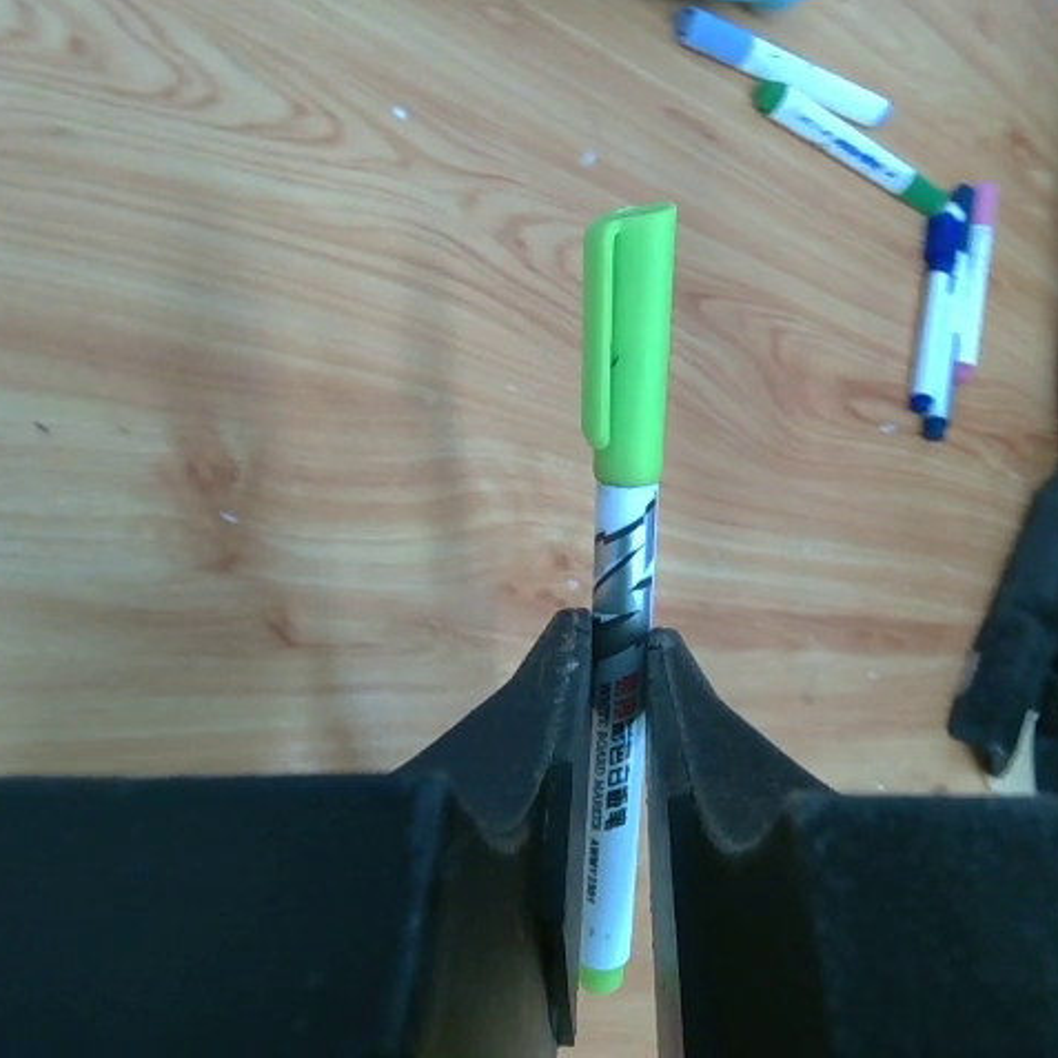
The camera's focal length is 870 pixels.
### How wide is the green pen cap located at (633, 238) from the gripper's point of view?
1.2 cm

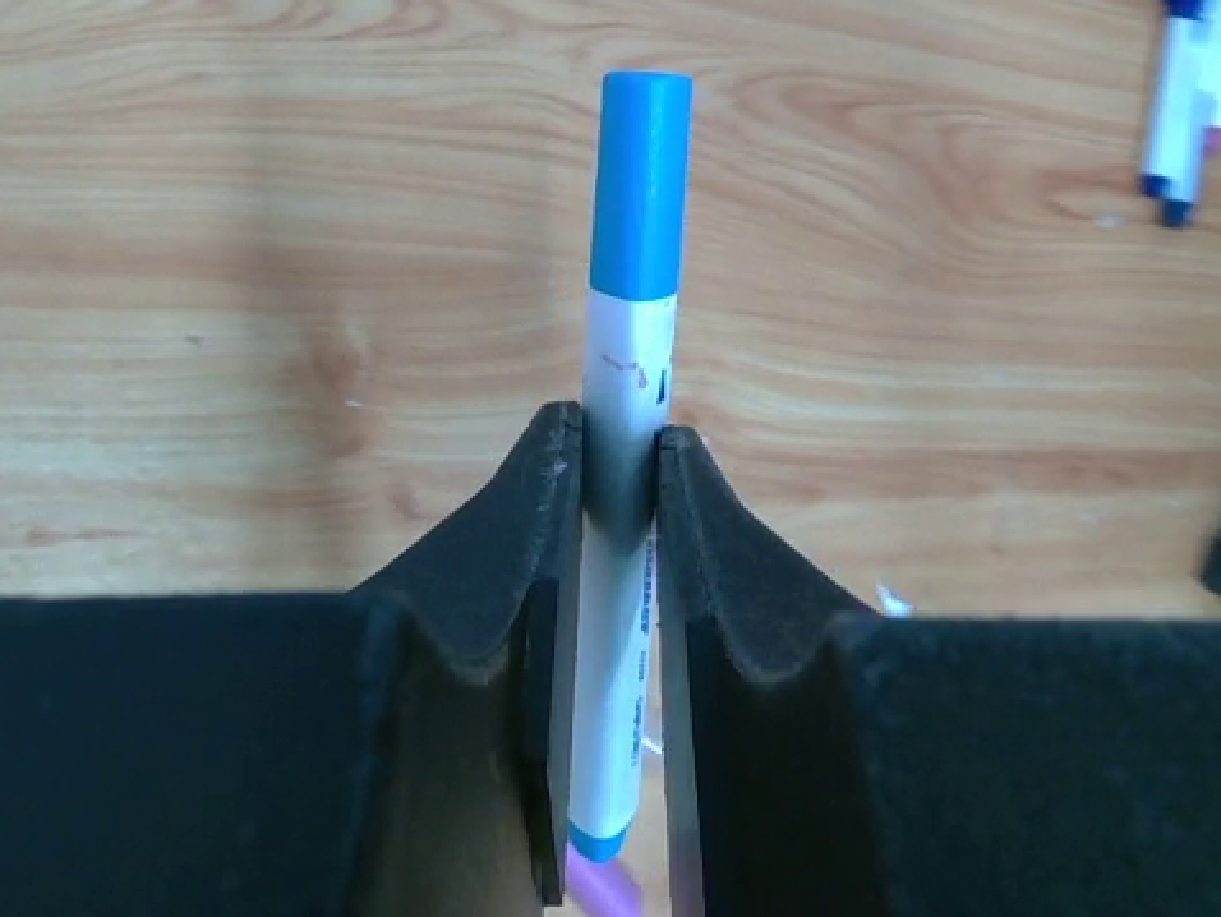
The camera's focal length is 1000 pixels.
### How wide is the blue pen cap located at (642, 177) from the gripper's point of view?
1.2 cm

